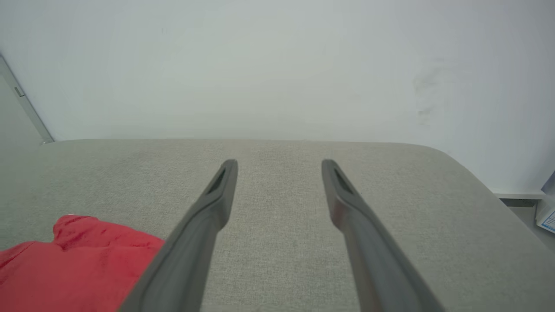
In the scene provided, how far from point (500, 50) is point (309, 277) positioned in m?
0.732

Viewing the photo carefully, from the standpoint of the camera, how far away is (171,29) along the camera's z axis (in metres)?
0.577

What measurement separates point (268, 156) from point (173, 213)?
20.8 centimetres

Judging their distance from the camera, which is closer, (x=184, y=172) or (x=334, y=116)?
(x=184, y=172)

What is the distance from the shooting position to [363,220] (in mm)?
72

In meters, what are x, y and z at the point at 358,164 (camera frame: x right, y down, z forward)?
(0.160, 0.024, 0.409)

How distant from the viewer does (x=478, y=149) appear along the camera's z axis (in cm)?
65.0

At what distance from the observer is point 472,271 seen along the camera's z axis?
0.751 ft

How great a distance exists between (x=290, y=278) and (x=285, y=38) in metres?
0.551

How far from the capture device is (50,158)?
472 millimetres

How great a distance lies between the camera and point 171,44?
597 mm

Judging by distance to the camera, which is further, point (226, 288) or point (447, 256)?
point (447, 256)

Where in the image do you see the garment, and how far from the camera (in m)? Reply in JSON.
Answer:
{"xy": [73, 264], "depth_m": 0.218}

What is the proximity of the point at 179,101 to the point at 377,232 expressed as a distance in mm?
735

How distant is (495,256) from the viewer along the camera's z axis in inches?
9.59

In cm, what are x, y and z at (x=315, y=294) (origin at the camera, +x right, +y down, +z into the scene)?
(4.1, 14.8, 21.7)

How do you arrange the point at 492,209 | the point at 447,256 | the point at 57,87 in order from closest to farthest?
the point at 447,256 → the point at 492,209 → the point at 57,87

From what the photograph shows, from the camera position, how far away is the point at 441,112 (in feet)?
1.994
